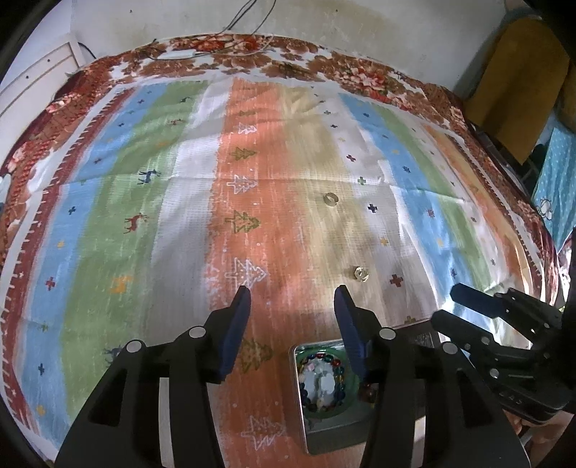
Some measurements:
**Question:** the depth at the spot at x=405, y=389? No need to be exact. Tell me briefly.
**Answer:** 47 millimetres or so.

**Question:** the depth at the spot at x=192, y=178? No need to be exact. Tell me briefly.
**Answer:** 280 millimetres or so.

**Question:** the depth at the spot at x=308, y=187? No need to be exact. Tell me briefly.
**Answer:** 317 millimetres or so.

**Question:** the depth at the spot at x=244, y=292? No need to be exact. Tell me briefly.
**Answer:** 118 millimetres or so.

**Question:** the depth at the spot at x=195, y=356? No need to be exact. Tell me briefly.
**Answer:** 63 millimetres or so.

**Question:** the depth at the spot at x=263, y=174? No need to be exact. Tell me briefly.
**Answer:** 314 millimetres or so.

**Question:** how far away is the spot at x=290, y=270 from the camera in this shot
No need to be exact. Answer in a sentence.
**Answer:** That's 243 millimetres.

